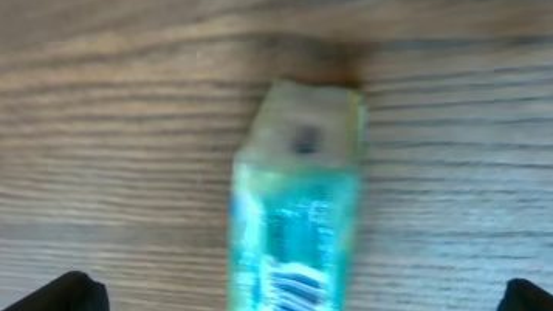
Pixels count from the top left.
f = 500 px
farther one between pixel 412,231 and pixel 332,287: Pixel 412,231
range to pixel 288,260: 12 cm
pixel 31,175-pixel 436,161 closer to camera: Pixel 436,161
